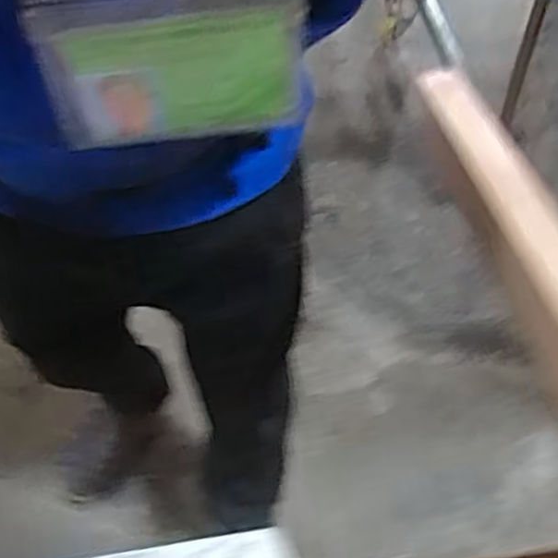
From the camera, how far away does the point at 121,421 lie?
4.180 ft

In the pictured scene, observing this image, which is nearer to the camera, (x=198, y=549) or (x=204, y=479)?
(x=198, y=549)

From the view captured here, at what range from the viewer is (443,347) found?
4.672 feet

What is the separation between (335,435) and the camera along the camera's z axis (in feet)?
4.356

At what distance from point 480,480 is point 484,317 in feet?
1.094

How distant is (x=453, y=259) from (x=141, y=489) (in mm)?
789

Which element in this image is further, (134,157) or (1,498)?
(1,498)

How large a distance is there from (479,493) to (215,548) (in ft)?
3.424

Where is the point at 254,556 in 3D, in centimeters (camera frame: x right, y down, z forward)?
(-1.1, 11.9, 31.5)

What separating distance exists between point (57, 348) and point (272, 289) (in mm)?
490

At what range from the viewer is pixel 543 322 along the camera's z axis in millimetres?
407

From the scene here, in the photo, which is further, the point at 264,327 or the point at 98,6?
the point at 264,327

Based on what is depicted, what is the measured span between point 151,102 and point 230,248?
0.369 meters

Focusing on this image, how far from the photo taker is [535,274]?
0.419m

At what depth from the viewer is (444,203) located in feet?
5.255

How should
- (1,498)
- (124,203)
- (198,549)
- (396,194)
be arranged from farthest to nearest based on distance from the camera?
(396,194) > (1,498) > (124,203) > (198,549)

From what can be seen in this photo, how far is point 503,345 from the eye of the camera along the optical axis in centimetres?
139.8

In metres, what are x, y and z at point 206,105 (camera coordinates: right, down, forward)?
(-0.030, -0.071, 0.292)

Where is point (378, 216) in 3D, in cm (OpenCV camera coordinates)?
(22.3, -14.2, 165.1)

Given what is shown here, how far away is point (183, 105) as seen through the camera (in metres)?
0.291

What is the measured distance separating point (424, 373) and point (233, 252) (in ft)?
2.683

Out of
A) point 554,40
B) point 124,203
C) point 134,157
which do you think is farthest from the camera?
point 554,40

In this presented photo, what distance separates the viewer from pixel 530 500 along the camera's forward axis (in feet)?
4.083
